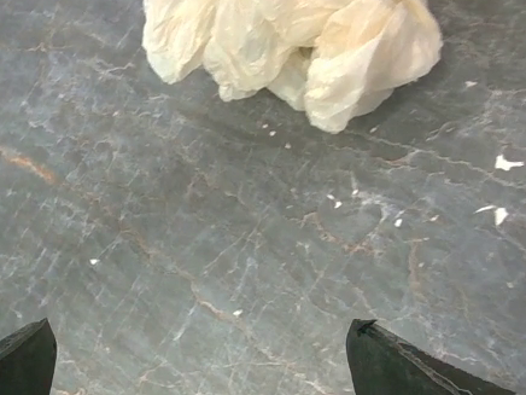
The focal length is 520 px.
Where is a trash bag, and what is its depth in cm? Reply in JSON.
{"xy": [326, 42], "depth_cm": 21.9}
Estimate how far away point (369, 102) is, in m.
0.244
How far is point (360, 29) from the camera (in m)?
0.210
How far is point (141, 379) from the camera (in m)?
0.284
